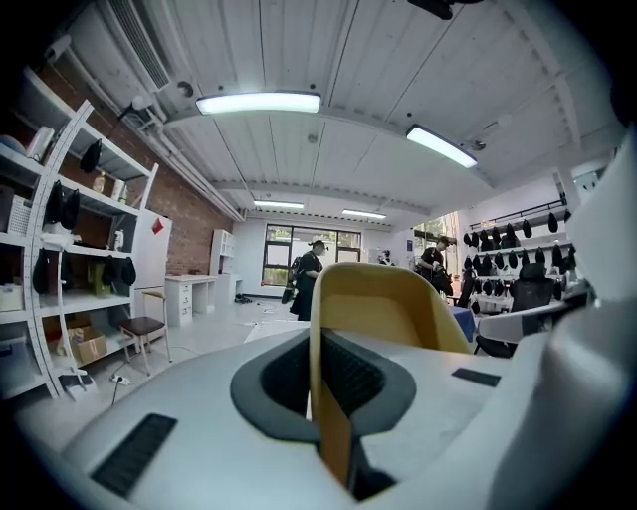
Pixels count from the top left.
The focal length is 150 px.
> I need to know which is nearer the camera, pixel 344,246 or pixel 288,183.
Pixel 288,183
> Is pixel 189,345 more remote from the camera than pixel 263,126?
No
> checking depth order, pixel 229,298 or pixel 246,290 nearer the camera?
Pixel 229,298
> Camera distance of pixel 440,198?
3.08 m
